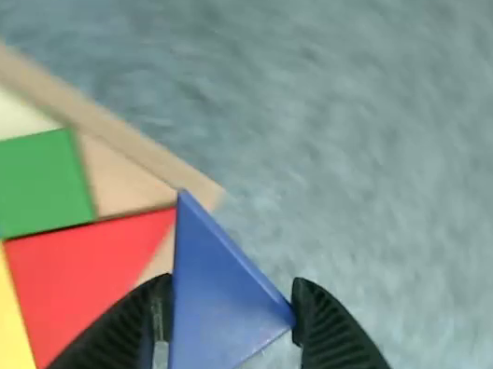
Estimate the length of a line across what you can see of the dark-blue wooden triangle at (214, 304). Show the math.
Actual size ≈ 3.3 cm
Edge pixels: (172, 302), (290, 308)
Size in the image = √((290 − 172)² + (308 − 302)²) = 118 px
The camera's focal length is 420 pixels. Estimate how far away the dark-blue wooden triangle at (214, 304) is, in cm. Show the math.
Distance from the camera = focal length × actual size ÷ size in the image = 420 × 3.3 ÷ 118 = 11.7 cm
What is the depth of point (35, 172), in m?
0.156
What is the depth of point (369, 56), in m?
0.172
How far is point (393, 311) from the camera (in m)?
0.190
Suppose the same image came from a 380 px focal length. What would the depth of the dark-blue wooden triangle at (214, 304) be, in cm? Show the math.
Distance from the camera = focal length × actual size ÷ size in the image = 380 × 3.3 ÷ 118 = 10.6 cm
